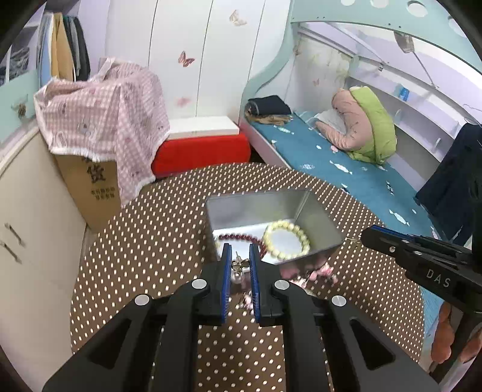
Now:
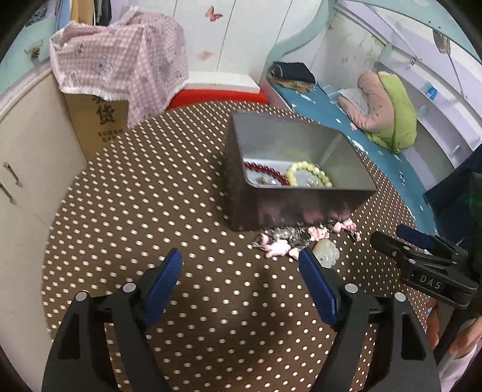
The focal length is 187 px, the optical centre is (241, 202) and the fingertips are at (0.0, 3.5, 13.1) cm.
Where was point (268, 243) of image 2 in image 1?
[252, 302]
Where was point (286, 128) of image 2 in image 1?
[256, 198]
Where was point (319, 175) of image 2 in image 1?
[294, 230]
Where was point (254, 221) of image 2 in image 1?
[238, 287]
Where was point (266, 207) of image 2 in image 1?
[246, 275]
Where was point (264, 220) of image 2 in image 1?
[246, 285]
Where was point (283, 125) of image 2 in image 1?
[254, 196]
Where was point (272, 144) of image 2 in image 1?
[248, 211]
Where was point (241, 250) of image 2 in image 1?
[230, 310]
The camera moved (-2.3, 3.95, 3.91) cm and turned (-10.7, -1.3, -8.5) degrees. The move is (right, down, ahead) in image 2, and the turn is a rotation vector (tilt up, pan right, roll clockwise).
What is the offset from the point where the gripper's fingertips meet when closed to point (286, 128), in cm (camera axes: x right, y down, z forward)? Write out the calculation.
In image 1: (256, 198)
Lens distortion: too large to triangulate
Depth by eye ≈ 19.2 cm
Right of the camera ≈ 4.9 cm
Down from the camera ≈ -8.2 cm
From the fingertips = (right, down, depth) − fingertips = (4.9, -8.2, 19.2) − (0.0, 3.5, 13.1) = (4.9, -11.7, 6.1) cm
Between the fingers? no
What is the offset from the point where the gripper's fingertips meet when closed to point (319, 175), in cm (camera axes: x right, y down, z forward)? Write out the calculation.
In image 1: (294, 230)
Lens distortion: too large to triangulate
Depth by eye ≈ 23.7 cm
Right of the camera ≈ 10.6 cm
Down from the camera ≈ -3.7 cm
From the fingertips = (right, down, depth) − fingertips = (10.6, -3.7, 23.7) − (0.0, 3.5, 13.1) = (10.6, -7.2, 10.6) cm
Between the fingers? no
